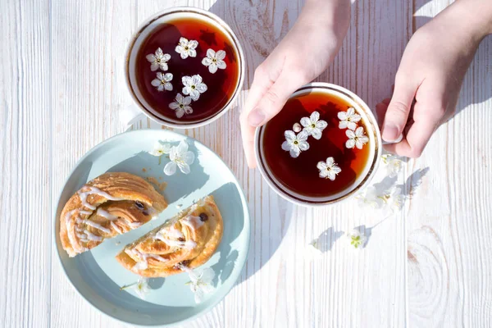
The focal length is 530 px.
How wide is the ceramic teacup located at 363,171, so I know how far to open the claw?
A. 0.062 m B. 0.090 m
B. 0.090 m
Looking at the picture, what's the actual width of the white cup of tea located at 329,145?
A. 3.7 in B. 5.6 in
A. 3.7 in
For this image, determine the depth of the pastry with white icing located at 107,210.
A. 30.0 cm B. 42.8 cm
B. 42.8 cm
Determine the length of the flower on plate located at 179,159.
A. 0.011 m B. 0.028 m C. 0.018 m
B. 0.028 m
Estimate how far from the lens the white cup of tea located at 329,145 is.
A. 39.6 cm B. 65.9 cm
A. 39.6 cm
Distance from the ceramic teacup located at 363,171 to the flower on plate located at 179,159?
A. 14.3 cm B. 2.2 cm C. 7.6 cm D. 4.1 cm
A. 14.3 cm
